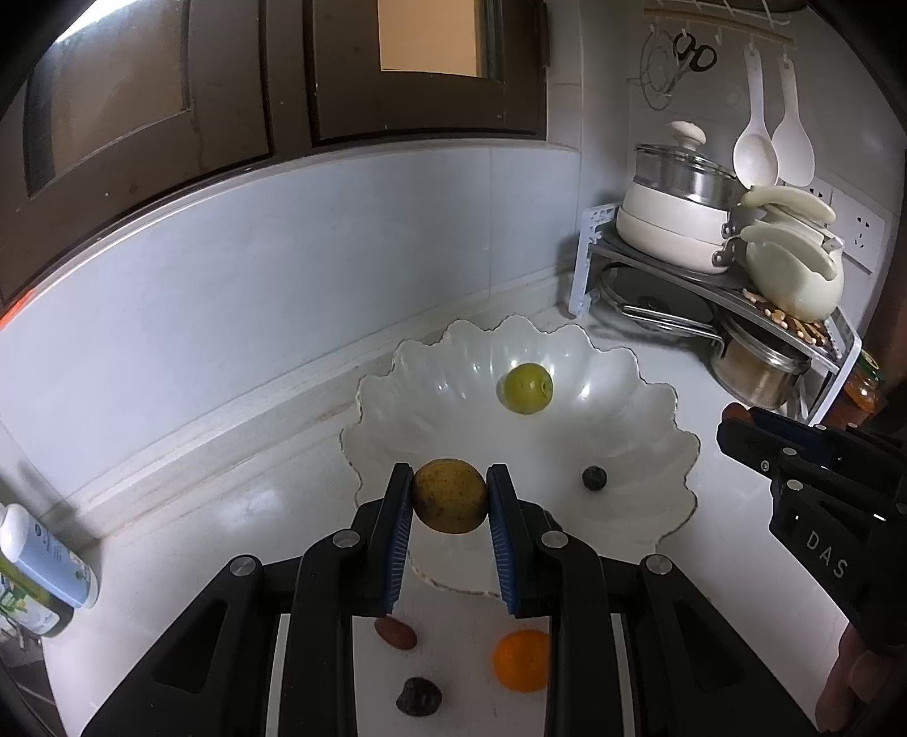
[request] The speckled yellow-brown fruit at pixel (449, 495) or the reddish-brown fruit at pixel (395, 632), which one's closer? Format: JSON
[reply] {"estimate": "speckled yellow-brown fruit"}
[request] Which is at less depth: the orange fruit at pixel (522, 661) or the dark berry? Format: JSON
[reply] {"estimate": "orange fruit"}
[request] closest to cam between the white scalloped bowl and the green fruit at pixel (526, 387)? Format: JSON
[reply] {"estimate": "white scalloped bowl"}
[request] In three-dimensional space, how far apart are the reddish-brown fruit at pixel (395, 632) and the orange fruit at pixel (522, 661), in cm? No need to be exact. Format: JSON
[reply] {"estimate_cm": 8}
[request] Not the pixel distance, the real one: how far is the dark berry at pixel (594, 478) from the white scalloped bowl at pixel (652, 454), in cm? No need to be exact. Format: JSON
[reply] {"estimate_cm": 6}
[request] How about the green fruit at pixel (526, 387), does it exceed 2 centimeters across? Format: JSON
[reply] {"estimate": true}
